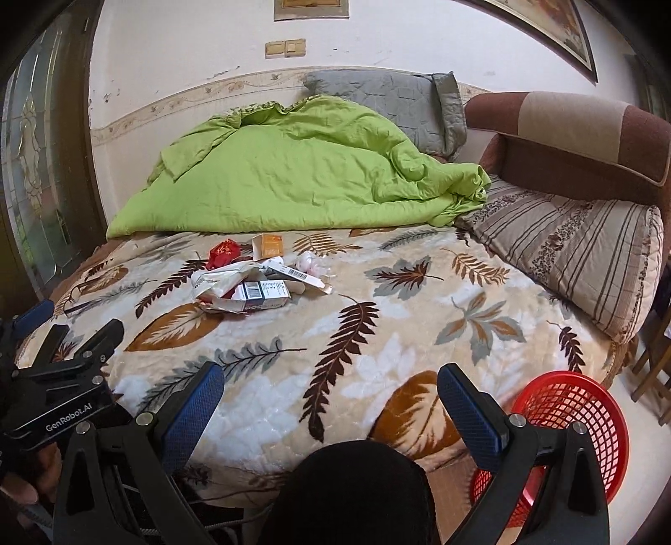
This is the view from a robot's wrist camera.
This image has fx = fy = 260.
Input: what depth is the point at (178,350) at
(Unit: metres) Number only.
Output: 0.312
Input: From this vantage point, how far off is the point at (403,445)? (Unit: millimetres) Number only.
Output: 230
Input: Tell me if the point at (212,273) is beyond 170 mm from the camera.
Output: yes
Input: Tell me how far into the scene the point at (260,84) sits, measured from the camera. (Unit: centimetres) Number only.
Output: 78.9
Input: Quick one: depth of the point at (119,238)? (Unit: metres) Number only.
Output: 0.692
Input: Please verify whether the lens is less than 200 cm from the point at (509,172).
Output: yes
